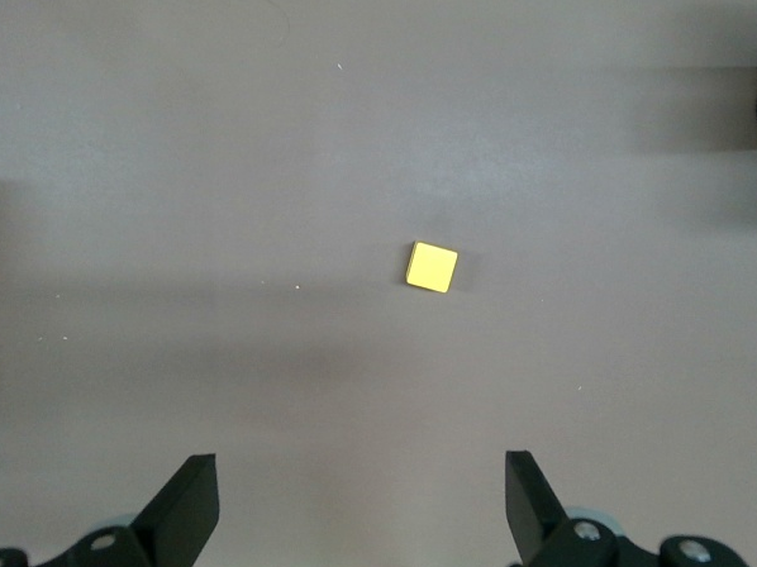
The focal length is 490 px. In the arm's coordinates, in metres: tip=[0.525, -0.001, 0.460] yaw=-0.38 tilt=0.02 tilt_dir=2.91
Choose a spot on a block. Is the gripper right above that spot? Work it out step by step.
Block: at (431, 266)
Where the gripper would land: (390, 286)
Gap right in the image ≈ 0.050 m
Gap up in the image ≈ 0.028 m
Image right, in the arm's axes = (cos(yaw), sin(yaw)) = (cos(-0.38), sin(-0.38)) = (0.929, -0.371)
Image up, in the arm's axes = (-sin(yaw), cos(yaw)) = (0.371, 0.929)
Move = gap right × image right + gap up × image up = 0.050 × (0.929, -0.371) + 0.028 × (0.371, 0.929) = (0.057, 0.007) m
New position = tip + move = (0.525, -0.001) + (0.057, 0.007) = (0.582, 0.006) m
Distance to move = √(0.057² + 0.007²) = 0.057 m
Lined up (within 0.02 m)? 0.057 ≥ 0.02, so no
